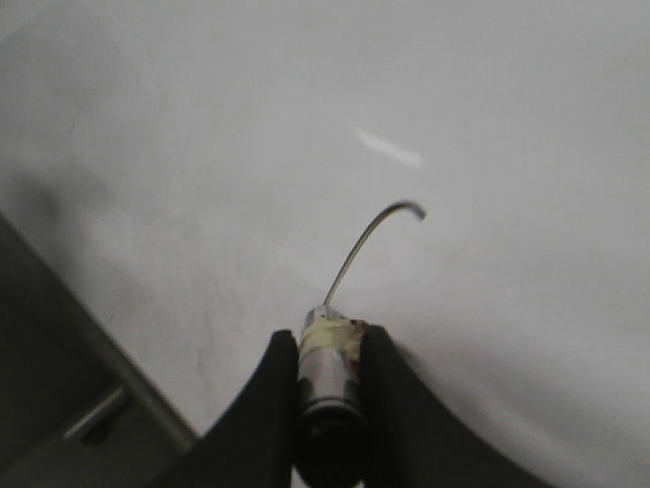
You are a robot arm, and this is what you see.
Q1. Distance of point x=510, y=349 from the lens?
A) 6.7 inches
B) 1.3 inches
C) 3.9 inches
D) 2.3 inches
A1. A) 6.7 inches

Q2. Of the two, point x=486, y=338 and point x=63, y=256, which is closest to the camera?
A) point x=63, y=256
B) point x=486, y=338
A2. B) point x=486, y=338

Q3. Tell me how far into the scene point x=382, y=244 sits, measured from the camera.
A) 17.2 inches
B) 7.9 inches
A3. B) 7.9 inches

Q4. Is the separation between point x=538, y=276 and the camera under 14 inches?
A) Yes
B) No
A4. A) Yes

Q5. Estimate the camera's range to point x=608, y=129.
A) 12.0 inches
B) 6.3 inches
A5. B) 6.3 inches

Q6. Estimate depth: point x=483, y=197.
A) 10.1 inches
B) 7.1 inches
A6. B) 7.1 inches

